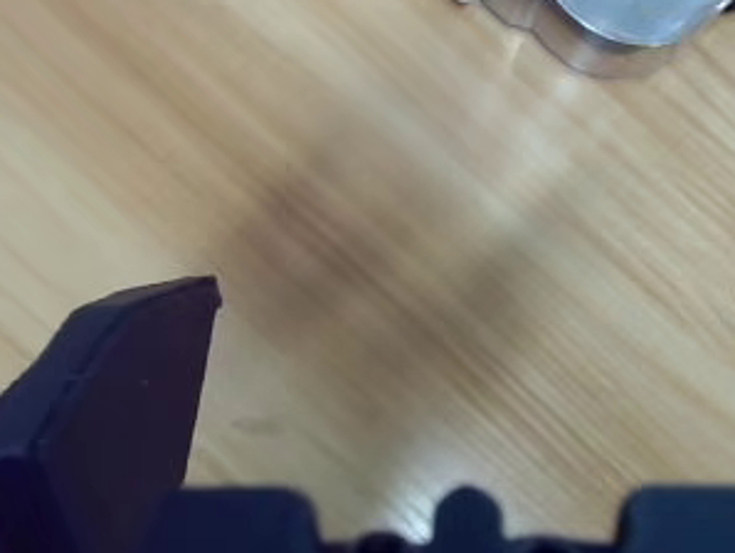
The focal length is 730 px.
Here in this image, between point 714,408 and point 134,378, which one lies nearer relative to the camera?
point 134,378

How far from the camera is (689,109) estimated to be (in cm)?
25.7

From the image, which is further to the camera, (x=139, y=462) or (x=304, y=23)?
(x=304, y=23)

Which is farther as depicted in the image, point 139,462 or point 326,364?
point 326,364

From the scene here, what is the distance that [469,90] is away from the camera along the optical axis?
255 mm

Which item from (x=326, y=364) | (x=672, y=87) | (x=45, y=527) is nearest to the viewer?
(x=45, y=527)

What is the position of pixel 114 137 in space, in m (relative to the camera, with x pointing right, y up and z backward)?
(-0.079, 0.044, -0.248)

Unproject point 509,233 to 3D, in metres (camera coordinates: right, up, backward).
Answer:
(0.048, 0.015, -0.247)

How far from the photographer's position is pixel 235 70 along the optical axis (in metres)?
0.253

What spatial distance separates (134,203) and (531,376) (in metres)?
0.139

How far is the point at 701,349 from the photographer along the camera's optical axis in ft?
0.795

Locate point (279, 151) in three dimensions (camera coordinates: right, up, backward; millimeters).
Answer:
(-28, 41, -249)

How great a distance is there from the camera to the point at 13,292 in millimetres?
238

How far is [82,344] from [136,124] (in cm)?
17.2

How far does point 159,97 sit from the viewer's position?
25.1 centimetres

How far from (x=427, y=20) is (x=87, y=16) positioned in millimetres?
110

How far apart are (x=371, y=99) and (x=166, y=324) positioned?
0.542 feet

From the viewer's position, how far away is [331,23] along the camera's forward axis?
0.257 metres

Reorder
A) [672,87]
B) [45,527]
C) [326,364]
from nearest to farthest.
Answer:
[45,527], [326,364], [672,87]

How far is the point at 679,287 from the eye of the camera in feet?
0.806

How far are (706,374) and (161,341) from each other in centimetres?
20.1

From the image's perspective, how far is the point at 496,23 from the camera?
260 millimetres

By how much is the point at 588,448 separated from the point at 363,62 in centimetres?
15.1
